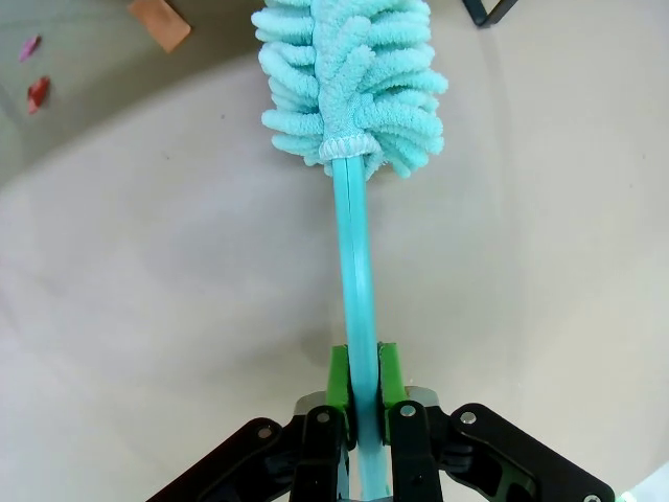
Depth comparison between the spot at [386, 293] and the fluffy duster at pixel [351, 85]: which is farther? The spot at [386, 293], it's more distant.
is the spot at [413, 241] closer than 8.6 cm to the camera
Yes or no? No.
camera to the spot at [29, 135] distance pls
Use centimeters. Close to 18.2 cm.
How far off is the spot at [518, 241] from whoever took this picture? Use centimeters. Estimated at 20.0 cm.
Estimate how far the spot at [303, 315] lies from the fluffy duster at pixel [351, 85] in the physical scene. Use centimeters. roughly 12.4 cm
